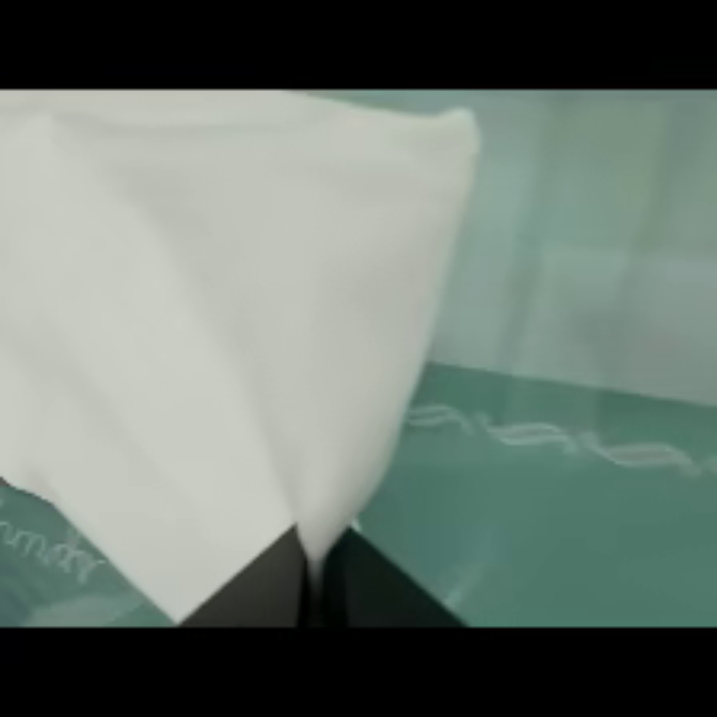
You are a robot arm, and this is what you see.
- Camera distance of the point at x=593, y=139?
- approximately 185 mm
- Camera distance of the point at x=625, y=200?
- approximately 187 mm
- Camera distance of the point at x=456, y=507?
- approximately 256 mm
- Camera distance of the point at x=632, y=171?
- approximately 184 mm
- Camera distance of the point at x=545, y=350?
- approximately 217 mm
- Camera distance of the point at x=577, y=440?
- approximately 223 mm
